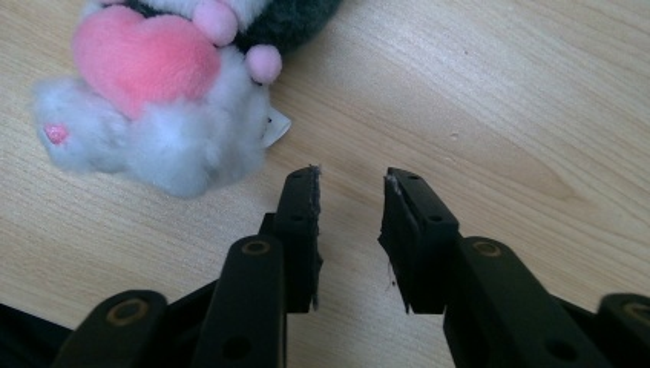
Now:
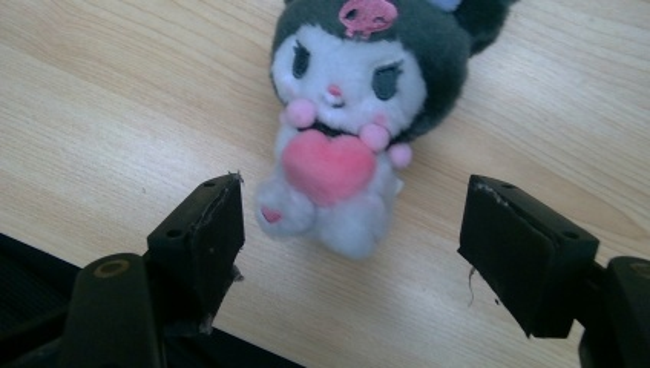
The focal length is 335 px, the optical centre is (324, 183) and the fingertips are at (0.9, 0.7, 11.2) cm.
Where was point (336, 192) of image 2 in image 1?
[145, 92]
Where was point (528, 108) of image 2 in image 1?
[444, 36]
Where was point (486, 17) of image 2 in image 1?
out of view
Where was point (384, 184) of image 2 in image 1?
[233, 97]
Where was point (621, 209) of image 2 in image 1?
[549, 164]
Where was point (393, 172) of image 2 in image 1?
[252, 85]
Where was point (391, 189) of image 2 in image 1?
[253, 111]
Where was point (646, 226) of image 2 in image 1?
[573, 184]
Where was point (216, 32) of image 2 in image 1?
out of view
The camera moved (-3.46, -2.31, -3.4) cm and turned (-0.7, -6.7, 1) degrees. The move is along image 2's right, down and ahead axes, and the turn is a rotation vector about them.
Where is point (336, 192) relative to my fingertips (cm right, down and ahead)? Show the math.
Same point in image 1: (145, 92)
Lens distortion: small
With the camera's turn undone = (145, 92) rotated by (0.7, 6.7, -1) degrees = (191, 95)
Shift in x = 191 − 336 = -145 px
Pixels from centre = 191 − 324 = -133 px
Depth = (focal length × move right − pixels from centre × move ahead) ÷ shift = (335 × (-3.46) − (-133) × (-3.4)) ÷ (-145) = (-1159.1 − 452.2) ÷ (-145) = -1611.3 ÷ (-145) = 11.1 cm
Right of the camera = (x − centre x) × depth ÷ focal length = (336 − 324) × 11.1 ÷ 335 = 0.4 cm
Down from the camera = (y − centre y) × depth ÷ focal length = (192 − 183) × 11.1 ÷ 335 = 0.3 cm
From the fingertips = (right, down, depth) − fingertips = (0.4, 0.3, 11.1) − (0.9, 0.7, 11.2) = (-0.5, -0.4, -0.1) cm
Between the fingers? yes
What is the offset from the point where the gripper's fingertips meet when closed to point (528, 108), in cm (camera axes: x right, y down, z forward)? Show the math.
Same point in image 1: (444, 36)
Lens distortion: small
With the camera's turn undone = (444, 36) rotated by (0.7, 6.7, -1) degrees = (488, 21)
Shift in y = 21 − 108 = -87 px
Pixels from centre = 21 − 183 = -162 px
Depth = (focal length × move down − pixels from centre × move ahead) ÷ shift = (335 × (-2.31) − (-162) × (-3.4)) ÷ (-87) = (-773.85 − 550.8) ÷ (-87) = -1324.65 ÷ (-87) = 15.2 cm
Right of the camera = (x − centre x) × depth ÷ focal length = (528 − 324) × 15.2 ÷ 335 = 9.3 cm
Down from the camera = (y − centre y) × depth ÷ focal length = (108 − 183) × 15.2 ÷ 335 = -3.4 cm
From the fingertips = (right, down, depth) − fingertips = (9.3, -3.4, 15.2) − (0.9, 0.7, 11.2) = (8.4, -4.1, 4.0) cm
Between the fingers? no
